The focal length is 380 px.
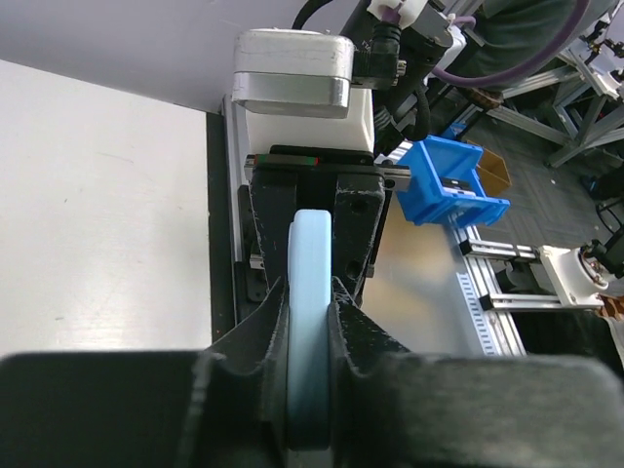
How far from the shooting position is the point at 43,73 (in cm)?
54.9

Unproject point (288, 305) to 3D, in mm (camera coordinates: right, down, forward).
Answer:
(-8, 19, 111)

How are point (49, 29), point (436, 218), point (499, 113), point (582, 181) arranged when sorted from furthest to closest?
1. point (582, 181)
2. point (499, 113)
3. point (436, 218)
4. point (49, 29)

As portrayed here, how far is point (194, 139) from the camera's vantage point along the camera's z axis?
2.052 feet

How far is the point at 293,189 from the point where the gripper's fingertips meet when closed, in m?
0.05

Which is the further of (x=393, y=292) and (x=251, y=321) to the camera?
(x=393, y=292)

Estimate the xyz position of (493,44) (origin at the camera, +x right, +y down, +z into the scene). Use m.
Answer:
(0.876, -0.956, 1.848)

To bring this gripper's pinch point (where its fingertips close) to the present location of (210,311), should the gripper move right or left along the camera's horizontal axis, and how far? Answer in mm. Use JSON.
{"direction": "left", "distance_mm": 135}

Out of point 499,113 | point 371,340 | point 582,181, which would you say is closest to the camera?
point 371,340

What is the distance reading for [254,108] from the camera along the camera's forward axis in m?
0.14

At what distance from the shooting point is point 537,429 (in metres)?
0.03

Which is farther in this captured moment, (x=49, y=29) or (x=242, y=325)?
(x=49, y=29)

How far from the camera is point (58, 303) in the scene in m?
0.42

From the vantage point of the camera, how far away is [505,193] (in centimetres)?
313.5

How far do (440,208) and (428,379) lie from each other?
2.479ft

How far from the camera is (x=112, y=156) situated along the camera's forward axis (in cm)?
53.9

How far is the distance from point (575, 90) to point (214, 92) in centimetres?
416.0

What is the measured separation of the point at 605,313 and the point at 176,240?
1.11m

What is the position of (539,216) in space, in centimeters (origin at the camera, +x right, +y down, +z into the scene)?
(192.8, -19.9, 324.8)

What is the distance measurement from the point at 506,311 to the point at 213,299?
617mm

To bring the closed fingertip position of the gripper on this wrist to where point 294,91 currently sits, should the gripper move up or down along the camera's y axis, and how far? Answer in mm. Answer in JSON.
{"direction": "up", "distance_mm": 71}

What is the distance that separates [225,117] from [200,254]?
29.0cm

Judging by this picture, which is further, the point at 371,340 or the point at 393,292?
the point at 393,292

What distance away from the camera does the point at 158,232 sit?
51.9 cm

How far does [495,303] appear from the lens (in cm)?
76.8

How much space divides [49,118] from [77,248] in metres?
0.20

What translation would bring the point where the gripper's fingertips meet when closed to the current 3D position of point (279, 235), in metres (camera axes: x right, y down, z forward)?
(-0.016, -0.019, 0.038)
